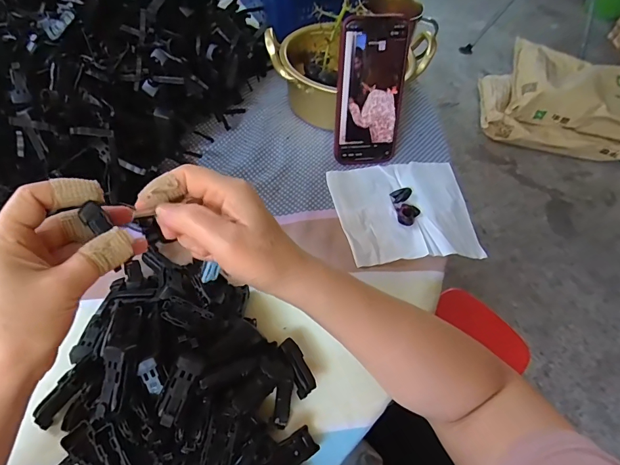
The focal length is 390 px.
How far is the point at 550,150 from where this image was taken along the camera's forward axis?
5.977 feet

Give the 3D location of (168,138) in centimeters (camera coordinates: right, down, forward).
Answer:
(-16.0, -10.5, 43.5)

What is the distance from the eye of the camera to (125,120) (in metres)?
0.438

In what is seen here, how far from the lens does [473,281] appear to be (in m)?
1.361

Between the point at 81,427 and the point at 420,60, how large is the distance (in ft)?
1.802

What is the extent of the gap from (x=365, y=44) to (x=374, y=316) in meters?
0.307

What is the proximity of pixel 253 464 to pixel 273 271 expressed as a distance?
0.496 feet

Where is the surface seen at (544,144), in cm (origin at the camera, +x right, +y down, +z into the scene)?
(101.6, -38.5, 180.8)

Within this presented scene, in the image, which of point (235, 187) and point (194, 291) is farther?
point (194, 291)

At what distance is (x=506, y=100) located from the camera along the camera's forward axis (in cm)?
196.3

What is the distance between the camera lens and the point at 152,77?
0.446m

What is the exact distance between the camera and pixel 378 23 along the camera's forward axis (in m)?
0.433

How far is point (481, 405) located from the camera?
1.036 ft

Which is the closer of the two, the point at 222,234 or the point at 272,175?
the point at 222,234

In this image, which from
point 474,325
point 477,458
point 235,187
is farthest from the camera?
point 474,325

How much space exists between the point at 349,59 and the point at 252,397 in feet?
1.187

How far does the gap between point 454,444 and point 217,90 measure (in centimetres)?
45.5

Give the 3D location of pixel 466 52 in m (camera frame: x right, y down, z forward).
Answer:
(0.974, -1.131, 2.581)

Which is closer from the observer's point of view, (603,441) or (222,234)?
(222,234)

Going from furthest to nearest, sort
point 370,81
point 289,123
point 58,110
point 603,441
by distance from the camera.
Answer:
point 603,441, point 289,123, point 370,81, point 58,110

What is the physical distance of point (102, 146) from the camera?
40.2 centimetres

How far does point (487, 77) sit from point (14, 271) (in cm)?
243.9

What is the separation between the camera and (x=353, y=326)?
29.3 centimetres
